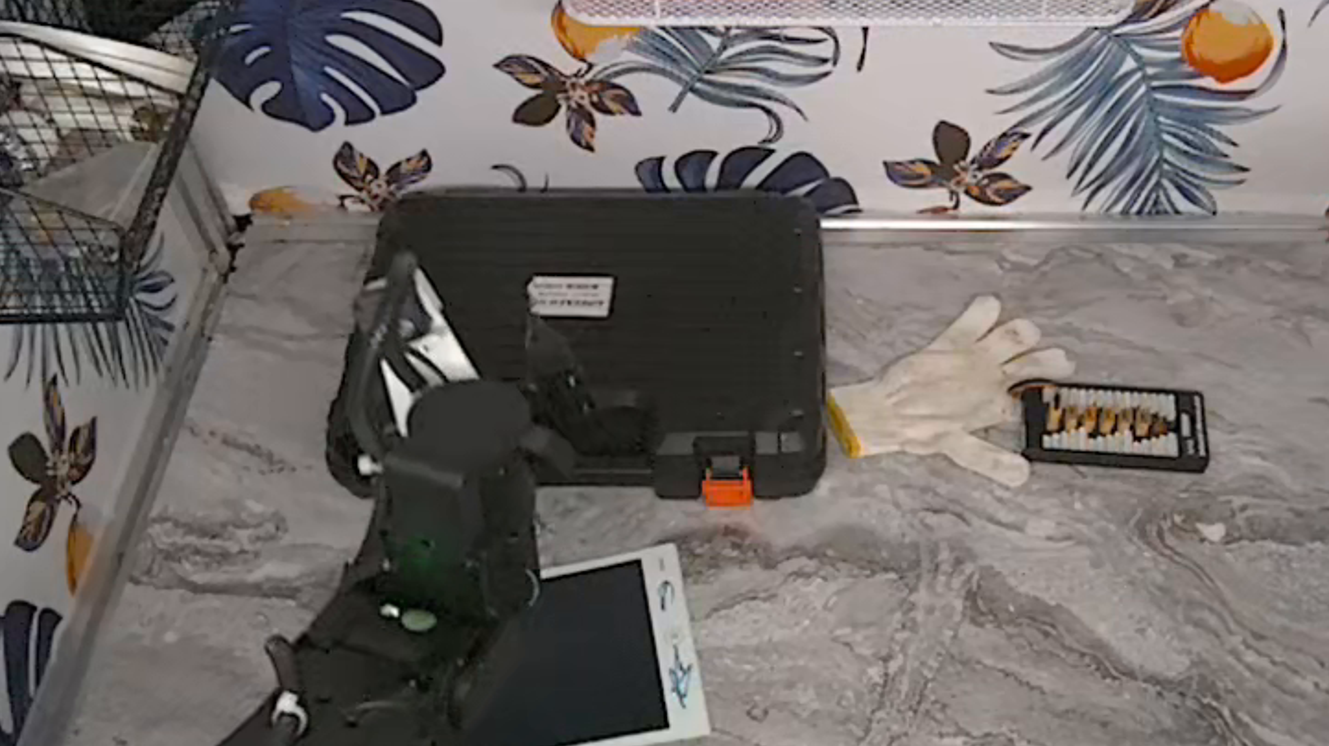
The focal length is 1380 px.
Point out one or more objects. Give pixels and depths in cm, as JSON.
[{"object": "white knit work glove", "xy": [955, 395], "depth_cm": 112.1}, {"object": "black screwdriver bit box", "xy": [1167, 430], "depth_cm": 108.4}]
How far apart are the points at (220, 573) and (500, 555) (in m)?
0.469
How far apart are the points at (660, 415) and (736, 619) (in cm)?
15.9
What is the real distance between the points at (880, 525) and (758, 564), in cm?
9.8
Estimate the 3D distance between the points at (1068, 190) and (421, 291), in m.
0.713
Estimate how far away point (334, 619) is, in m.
0.631
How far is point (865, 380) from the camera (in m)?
1.131
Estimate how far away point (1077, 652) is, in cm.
97.8
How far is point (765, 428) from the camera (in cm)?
100.5
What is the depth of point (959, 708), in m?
0.953
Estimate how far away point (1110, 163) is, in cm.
124.1
